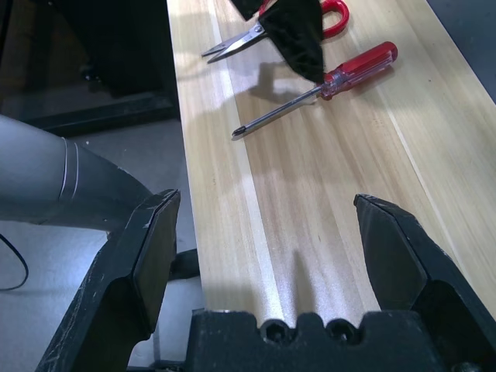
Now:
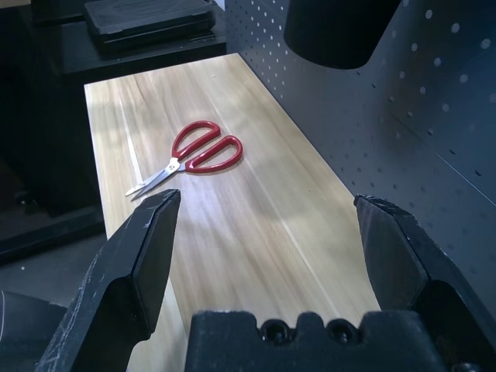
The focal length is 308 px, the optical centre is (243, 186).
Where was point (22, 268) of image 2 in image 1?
[87, 142]
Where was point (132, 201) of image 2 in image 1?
[208, 63]
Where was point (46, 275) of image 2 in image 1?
[108, 152]
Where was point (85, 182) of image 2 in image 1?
[147, 63]
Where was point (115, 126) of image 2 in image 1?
out of view
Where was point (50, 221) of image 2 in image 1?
[112, 101]
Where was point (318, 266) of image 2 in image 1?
[429, 170]
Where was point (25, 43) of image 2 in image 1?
out of view
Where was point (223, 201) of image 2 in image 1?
hidden
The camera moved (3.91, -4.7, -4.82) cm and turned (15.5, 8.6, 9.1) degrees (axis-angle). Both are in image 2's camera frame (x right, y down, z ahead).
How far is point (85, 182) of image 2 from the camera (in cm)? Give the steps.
In image 1: (147, 63)
Lens distortion: small
Corrected for the turn = (147, 63) rotated by (-15.5, -8.6, -9.1) degrees = (89, 167)
Disparity in y = 167 - 182 = -15 px
Pixels from centre = 167 - 186 = -19 px
Depth = (focal length · move down - pixels from centre · move ahead) / disparity = (308 · (-4.7) - (-19) · (-4.82)) / (-15) = (-1447.6 - 91.58) / (-15) = -1539.18 / (-15) = 102.6 cm
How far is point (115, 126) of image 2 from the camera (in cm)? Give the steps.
In image 1: out of view, so can't triangulate
Depth by eye ≈ 46.1 cm
